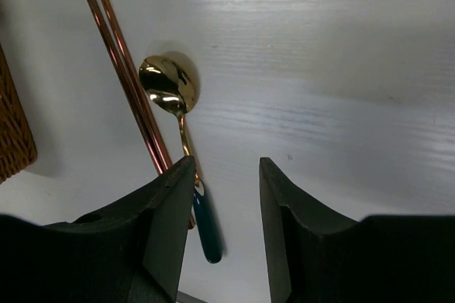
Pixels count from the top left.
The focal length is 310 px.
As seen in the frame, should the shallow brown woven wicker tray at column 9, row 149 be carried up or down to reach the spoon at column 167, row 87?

up

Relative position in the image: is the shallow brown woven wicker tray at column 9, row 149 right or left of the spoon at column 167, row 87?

left

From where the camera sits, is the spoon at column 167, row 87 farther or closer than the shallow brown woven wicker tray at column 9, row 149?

closer

